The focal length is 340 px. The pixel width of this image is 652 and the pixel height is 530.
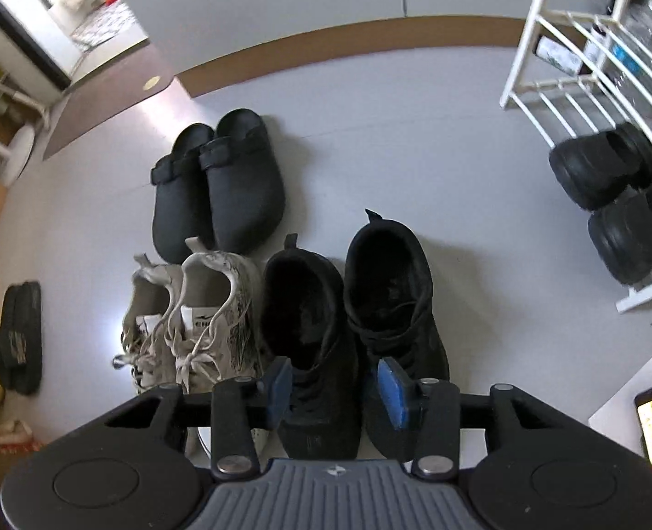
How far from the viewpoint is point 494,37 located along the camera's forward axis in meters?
0.566

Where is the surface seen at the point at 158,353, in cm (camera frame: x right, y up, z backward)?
(-21.4, -10.9, -38.7)

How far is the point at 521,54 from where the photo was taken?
0.413 m

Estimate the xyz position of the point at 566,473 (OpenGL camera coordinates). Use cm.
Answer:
(4.7, -4.0, -4.5)

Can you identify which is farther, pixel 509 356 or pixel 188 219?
pixel 188 219

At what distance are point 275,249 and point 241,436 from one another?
453 mm

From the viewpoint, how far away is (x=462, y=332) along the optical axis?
1.393 feet

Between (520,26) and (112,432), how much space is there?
0.869m

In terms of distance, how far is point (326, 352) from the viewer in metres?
0.340

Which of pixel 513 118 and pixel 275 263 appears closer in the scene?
pixel 275 263

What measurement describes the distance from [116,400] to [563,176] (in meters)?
0.798

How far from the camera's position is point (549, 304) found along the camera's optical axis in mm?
409

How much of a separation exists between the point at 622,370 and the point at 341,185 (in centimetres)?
53.4

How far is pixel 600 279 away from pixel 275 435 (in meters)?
0.536

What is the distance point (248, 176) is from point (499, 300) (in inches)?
15.95

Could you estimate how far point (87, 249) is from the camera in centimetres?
62.2

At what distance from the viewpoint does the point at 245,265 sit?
0.464 m

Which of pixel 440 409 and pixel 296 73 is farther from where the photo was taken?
pixel 296 73

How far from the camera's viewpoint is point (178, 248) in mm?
490

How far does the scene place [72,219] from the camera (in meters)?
0.673

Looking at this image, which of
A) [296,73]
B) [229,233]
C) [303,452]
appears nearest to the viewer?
[303,452]

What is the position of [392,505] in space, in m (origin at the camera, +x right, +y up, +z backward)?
(0.011, -0.039, -0.045)

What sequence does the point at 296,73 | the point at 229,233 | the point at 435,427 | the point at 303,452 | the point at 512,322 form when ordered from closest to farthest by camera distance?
the point at 435,427, the point at 303,452, the point at 512,322, the point at 229,233, the point at 296,73
